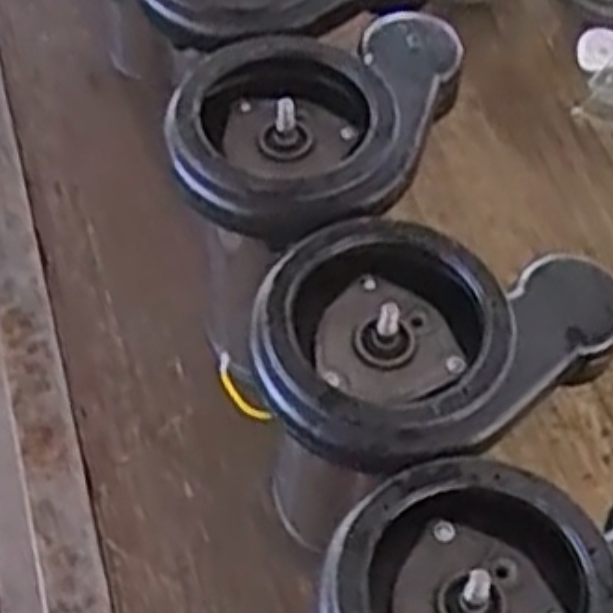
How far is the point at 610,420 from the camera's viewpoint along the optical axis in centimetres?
70.3

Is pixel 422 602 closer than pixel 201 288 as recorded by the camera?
Yes

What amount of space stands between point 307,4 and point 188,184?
14.6cm

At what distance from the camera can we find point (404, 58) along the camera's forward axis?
0.612 meters

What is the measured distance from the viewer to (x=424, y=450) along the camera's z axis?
0.485 m

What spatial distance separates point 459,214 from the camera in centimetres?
77.5

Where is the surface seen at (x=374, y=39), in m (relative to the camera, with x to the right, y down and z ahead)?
(0.036, -0.143, 0.631)

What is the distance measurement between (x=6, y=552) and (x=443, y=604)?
1.109m

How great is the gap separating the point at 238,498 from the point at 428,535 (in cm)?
20.2

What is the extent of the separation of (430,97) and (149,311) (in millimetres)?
248

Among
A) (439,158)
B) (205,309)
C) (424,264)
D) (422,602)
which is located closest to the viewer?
(422,602)

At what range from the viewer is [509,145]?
850mm

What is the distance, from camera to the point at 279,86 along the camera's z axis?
61.7 cm

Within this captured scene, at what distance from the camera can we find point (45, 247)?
77.6cm

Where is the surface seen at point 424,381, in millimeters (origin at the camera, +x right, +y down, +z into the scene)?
(54, 34, 531)

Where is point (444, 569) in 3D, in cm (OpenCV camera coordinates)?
(5.6, 10.7, 47.0)

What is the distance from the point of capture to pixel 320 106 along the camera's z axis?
23.89 inches

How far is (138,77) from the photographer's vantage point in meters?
0.842

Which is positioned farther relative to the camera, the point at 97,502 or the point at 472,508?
the point at 97,502

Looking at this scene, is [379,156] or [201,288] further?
[201,288]

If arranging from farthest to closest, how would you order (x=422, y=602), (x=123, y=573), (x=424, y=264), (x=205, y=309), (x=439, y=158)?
(x=439, y=158) > (x=205, y=309) > (x=123, y=573) > (x=424, y=264) > (x=422, y=602)

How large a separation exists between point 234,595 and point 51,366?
0.181 m

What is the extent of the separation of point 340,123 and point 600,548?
0.856 feet
